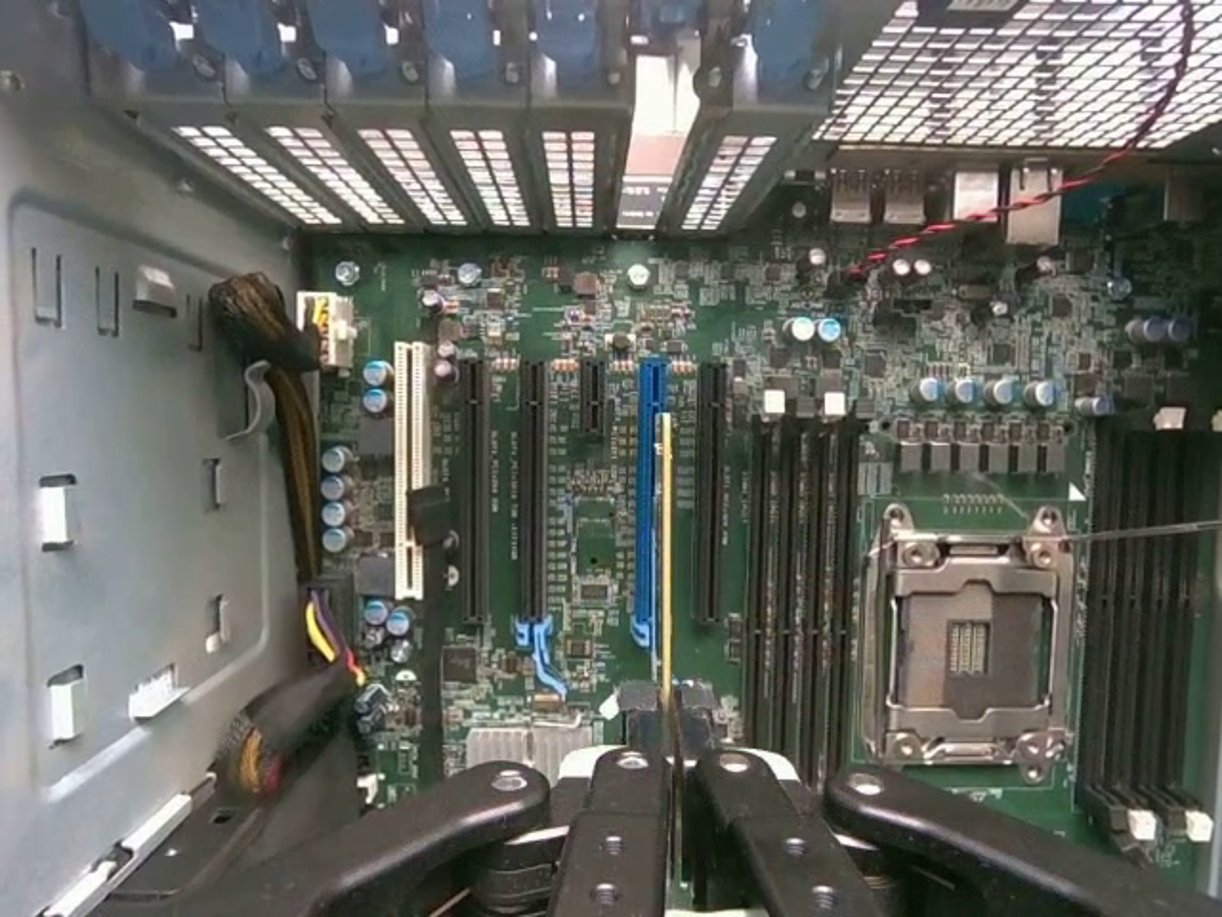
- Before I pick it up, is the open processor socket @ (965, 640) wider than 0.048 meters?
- Yes
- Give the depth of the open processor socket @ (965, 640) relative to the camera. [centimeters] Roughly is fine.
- ~27 centimeters
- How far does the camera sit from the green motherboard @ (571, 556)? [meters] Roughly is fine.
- ~0.27 meters
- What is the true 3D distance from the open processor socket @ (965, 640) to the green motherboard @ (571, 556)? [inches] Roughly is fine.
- ~6 inches
